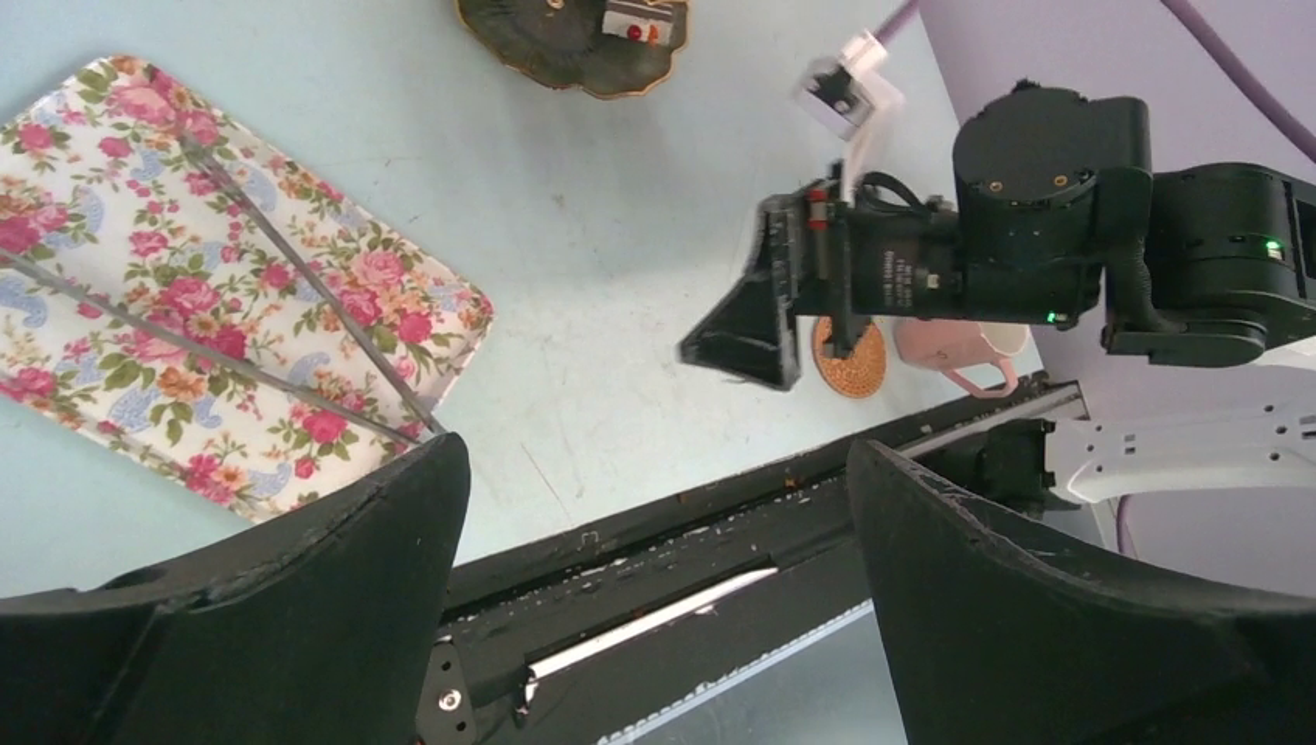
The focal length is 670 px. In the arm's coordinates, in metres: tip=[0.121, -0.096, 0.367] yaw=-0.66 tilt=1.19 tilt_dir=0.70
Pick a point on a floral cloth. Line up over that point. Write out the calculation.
Floral cloth: at (117, 216)
Going straight down, the gripper lands at: (420, 520)
Error right in the picture: about -0.198 m
Error up in the picture: about 0.184 m
Picture right, in the arm's axes = (cos(yaw), sin(yaw)) = (cos(-0.66), sin(-0.66)) = (0.790, -0.613)
Picture up, in the arm's axes = (-sin(yaw), cos(yaw)) = (0.613, 0.790)
Move = error right * picture right + error up * picture up = -0.198 * (0.790, -0.613) + 0.184 * (0.613, 0.790) = (-0.044, 0.267) m
Goal = tip + move = (0.121, -0.096) + (-0.044, 0.267) = (0.077, 0.171) m
Distance to move = sqrt((-0.044)^2 + 0.267^2) = 0.271 m
Already lined up (within 0.02 m)? 0.271 >= 0.02, so no
